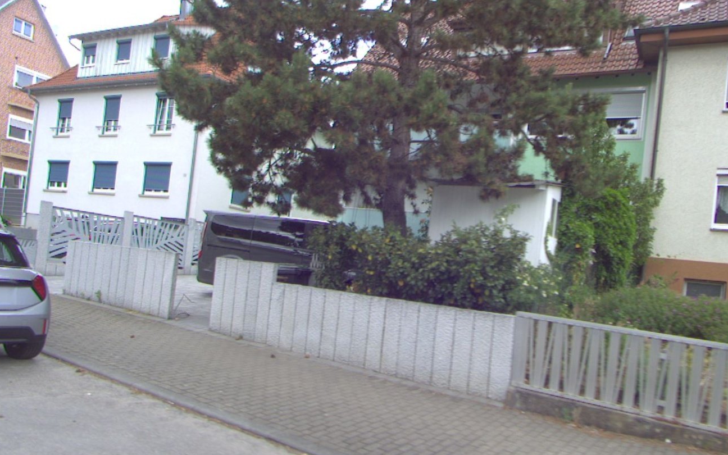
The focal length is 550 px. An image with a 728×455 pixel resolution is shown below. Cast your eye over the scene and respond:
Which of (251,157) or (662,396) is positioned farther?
(251,157)

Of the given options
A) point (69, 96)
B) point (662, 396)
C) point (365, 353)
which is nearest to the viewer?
point (662, 396)

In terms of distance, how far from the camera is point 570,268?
8.66 meters

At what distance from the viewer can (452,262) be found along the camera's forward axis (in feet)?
25.0

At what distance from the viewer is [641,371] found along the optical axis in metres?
6.19

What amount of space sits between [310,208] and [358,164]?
1.10 m

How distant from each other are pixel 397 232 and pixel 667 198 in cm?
935

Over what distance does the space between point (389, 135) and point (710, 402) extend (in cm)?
512

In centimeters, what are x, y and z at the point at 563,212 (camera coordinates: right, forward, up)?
(326, 890, 25)

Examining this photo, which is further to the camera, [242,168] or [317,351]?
[242,168]

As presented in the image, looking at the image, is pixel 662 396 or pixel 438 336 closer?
pixel 662 396

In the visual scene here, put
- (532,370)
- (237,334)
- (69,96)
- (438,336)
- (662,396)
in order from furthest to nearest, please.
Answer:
(69,96) > (237,334) > (438,336) > (532,370) > (662,396)

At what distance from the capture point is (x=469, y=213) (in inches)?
348

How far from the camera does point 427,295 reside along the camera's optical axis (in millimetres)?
7670

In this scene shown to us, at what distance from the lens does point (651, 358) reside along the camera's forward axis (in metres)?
6.43

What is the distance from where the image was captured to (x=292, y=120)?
24.8 ft

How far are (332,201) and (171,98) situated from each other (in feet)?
9.11

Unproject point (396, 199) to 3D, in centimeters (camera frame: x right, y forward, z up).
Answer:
(58, 985, 47)

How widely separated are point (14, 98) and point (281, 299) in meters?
33.9

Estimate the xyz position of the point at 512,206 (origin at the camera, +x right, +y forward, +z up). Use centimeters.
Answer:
(206, 759, 27)

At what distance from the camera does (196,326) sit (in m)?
9.52

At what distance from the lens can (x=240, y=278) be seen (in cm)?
896

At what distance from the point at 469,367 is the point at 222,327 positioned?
4314 millimetres
